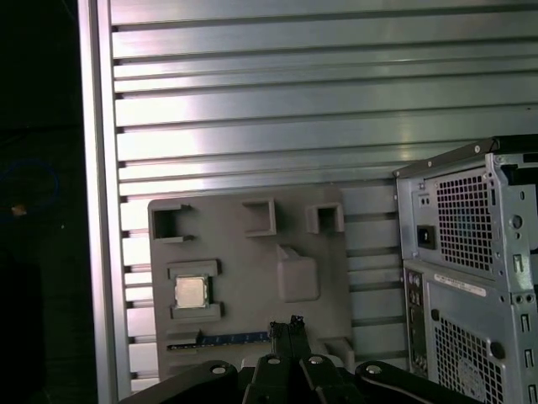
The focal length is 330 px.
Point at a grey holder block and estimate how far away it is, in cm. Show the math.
Pixel: (296, 269)
Endpoints: (277, 273), (317, 272)
Apparent size = √((317 - 277)² + (273 - 272)²) = 40 px
Real size ≈ 2.8 cm
Distance = focal length · real size / apparent size = 330 · 2.8 / 40 = 23.1 cm
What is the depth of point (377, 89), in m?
0.389
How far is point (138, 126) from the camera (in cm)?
38.3
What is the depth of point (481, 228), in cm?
25.5
